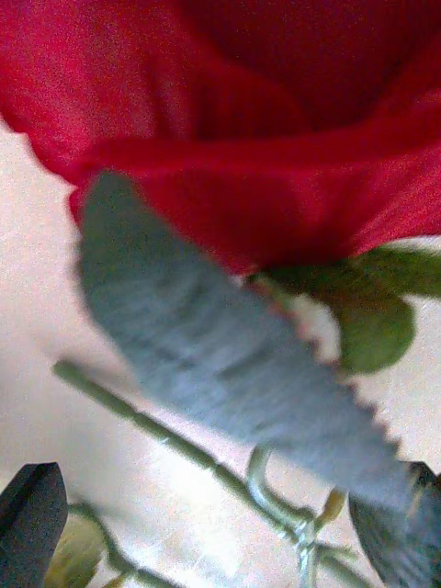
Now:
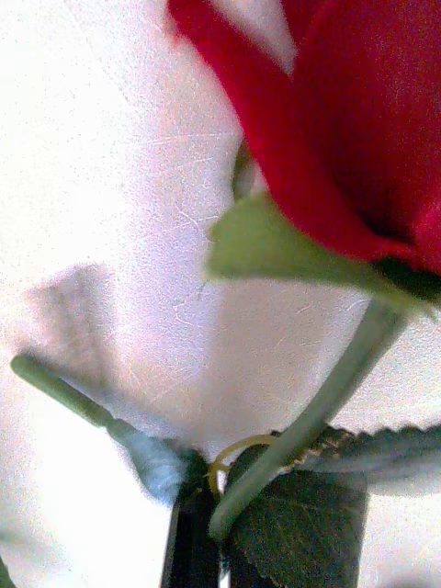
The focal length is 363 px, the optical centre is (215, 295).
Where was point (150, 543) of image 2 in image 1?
[239, 517]
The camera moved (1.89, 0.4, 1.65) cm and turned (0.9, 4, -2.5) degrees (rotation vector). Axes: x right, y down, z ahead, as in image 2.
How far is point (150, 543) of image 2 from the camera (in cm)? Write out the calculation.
Same point in image 1: (239, 517)
Lens distortion: small
Corrected for the turn = (239, 517) rotated by (-0.9, -4, 2.5) degrees = (204, 525)
Disparity in x = 204 − 150 = 54 px
Pixels from centre = 204 − 215 = -11 px
Depth = (focal length × move right − pixels from centre × move ahead) ÷ disparity = (363 × 1.89 − (-11) × 1.65) ÷ 54 = (686.07 − (-18.15)) ÷ 54 = 704.22 ÷ 54 = 13.0 cm
